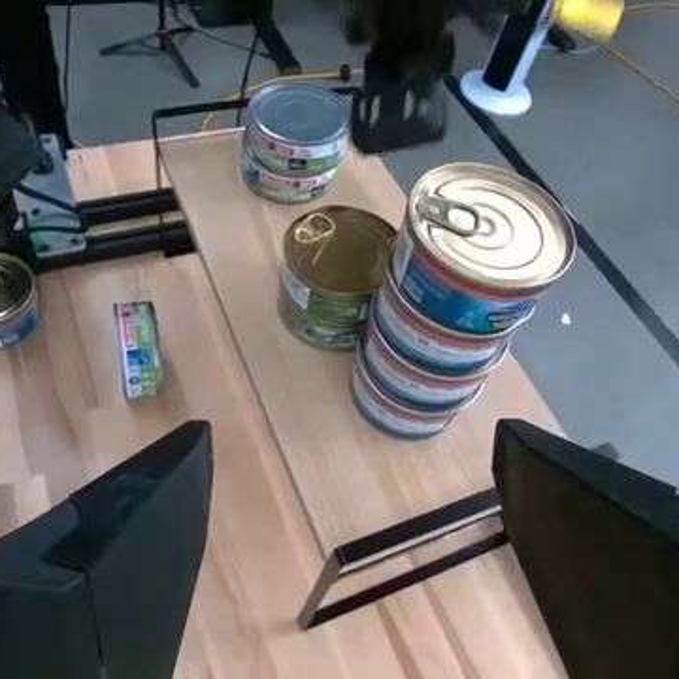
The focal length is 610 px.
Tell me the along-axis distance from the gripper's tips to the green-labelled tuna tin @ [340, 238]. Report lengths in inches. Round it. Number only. 13
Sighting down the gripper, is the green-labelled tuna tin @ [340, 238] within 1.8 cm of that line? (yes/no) No
